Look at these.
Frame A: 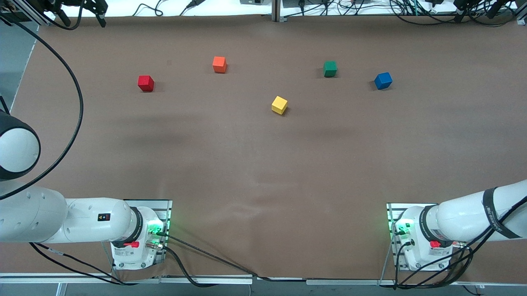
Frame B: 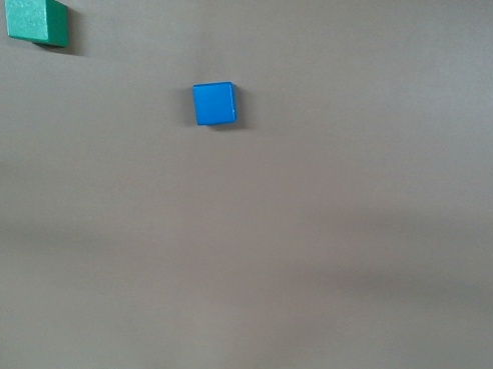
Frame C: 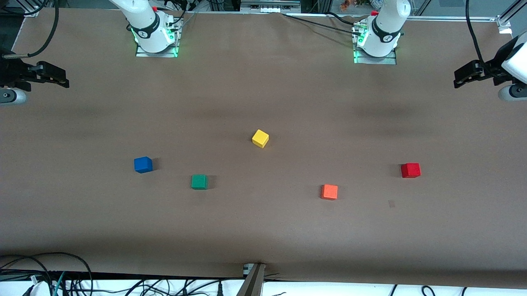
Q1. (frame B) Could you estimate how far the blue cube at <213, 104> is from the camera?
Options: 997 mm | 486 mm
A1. 486 mm

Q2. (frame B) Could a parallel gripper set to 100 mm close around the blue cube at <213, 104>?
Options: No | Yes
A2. Yes

